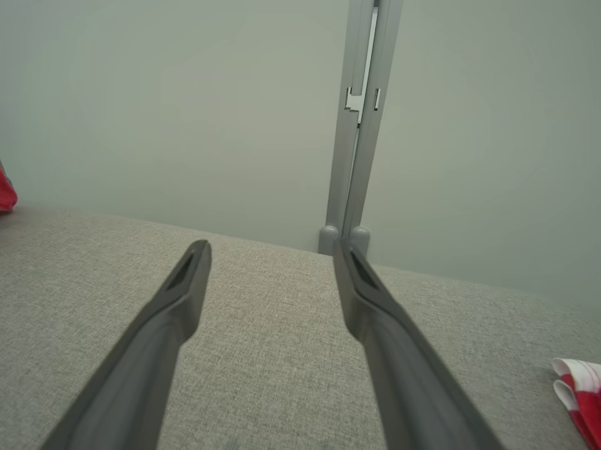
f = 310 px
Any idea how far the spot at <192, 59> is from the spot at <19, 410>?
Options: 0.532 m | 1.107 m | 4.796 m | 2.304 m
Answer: 0.532 m
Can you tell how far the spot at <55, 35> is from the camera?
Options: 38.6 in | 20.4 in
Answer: 20.4 in
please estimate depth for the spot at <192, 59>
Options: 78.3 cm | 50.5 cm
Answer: 50.5 cm
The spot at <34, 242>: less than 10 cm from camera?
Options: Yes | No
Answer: No
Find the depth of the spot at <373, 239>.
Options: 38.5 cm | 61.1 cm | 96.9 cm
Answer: 61.1 cm
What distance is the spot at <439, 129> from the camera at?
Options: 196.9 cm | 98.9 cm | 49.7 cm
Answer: 49.7 cm
